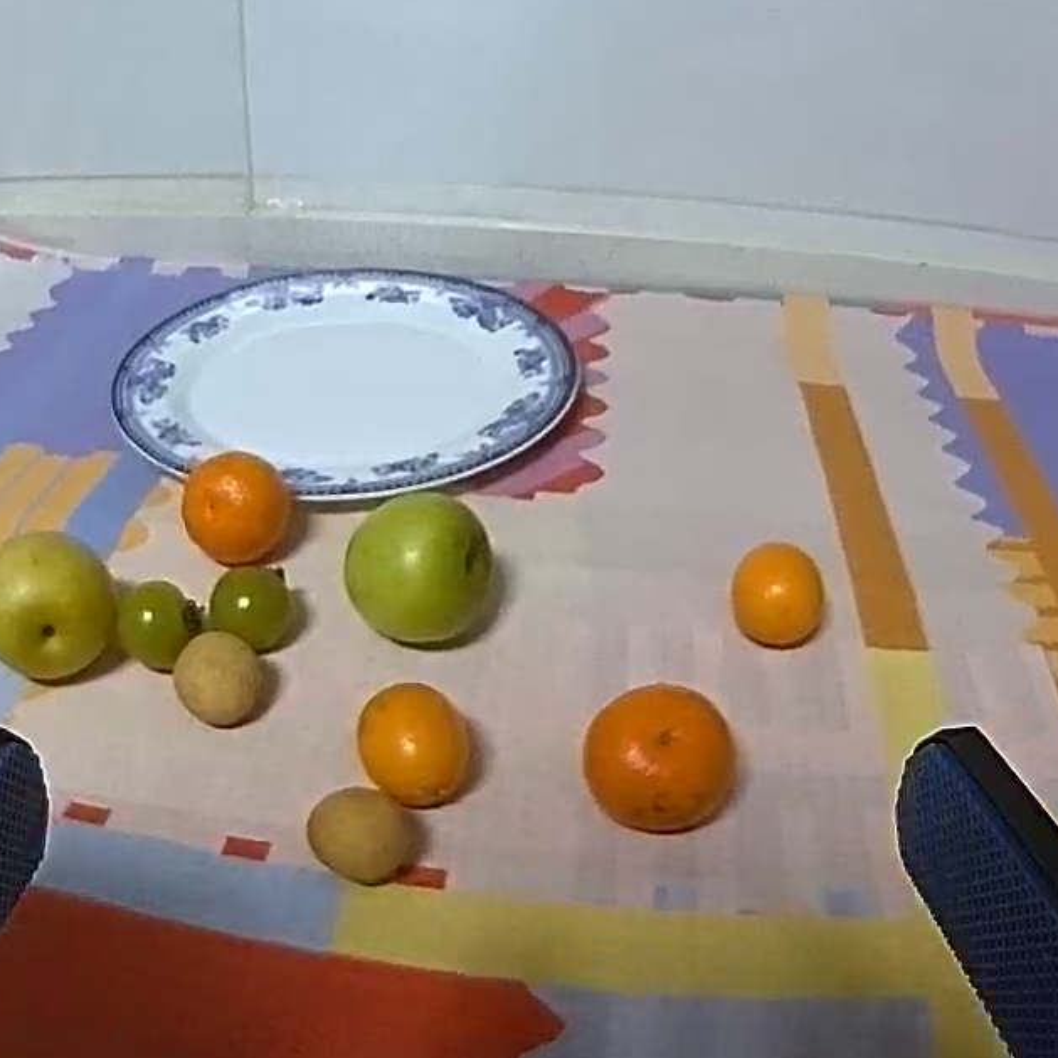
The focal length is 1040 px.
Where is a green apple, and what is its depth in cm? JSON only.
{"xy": [419, 569], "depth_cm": 32.1}
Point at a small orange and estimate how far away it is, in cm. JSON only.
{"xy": [779, 596], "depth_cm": 32.9}
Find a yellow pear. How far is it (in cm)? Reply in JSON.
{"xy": [44, 603], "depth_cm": 30.2}
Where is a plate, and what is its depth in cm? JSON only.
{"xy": [155, 389], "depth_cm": 47.3}
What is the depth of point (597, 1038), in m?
0.218
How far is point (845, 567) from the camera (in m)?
0.376
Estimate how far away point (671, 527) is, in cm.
40.0
